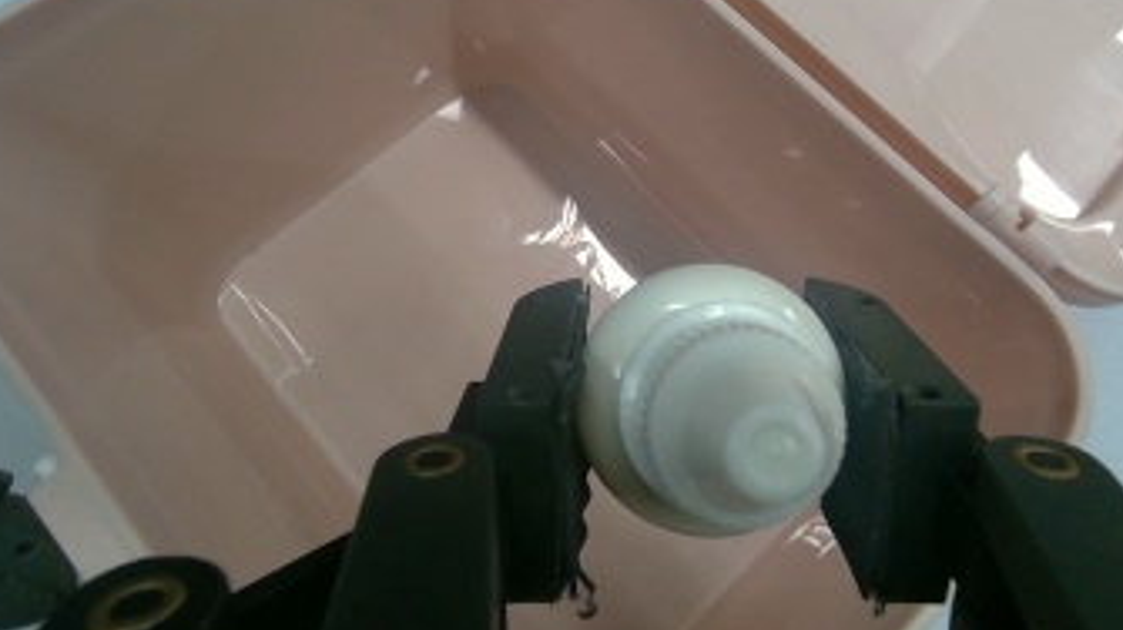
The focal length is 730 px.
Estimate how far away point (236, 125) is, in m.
0.221
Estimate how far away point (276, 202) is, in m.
0.261
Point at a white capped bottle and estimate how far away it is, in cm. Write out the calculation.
Position in the image: (712, 400)
Endpoints: (712, 266), (712, 537)
Size in pixels = 537 - 266 = 271 px
Real size ≈ 3.1 cm
Distance from the camera = focal length × real size / size in pixels = 730 × 3.1 / 271 = 8.4 cm
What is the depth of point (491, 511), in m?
0.063
